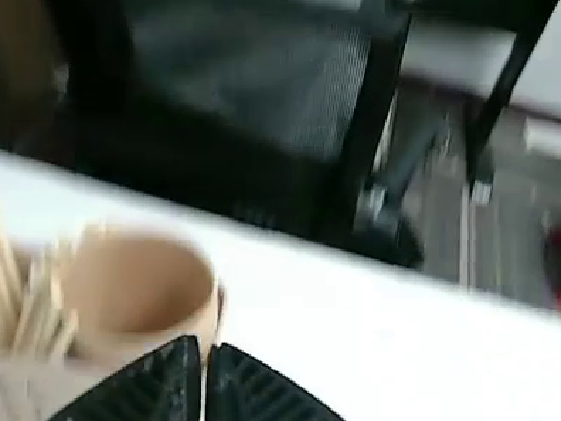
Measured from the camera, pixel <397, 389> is 48.7 centimeters away.
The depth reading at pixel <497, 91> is 188.3 centimeters.
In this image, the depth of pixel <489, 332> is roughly 54.3 centimeters.
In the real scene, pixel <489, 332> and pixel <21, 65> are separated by 110.1 centimeters, point to point.
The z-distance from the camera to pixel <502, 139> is 206.9 centimeters.
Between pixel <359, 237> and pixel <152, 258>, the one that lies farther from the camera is pixel <359, 237>.
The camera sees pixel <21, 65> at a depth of 129.7 centimeters.
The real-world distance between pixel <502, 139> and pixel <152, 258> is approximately 193.4 centimeters.
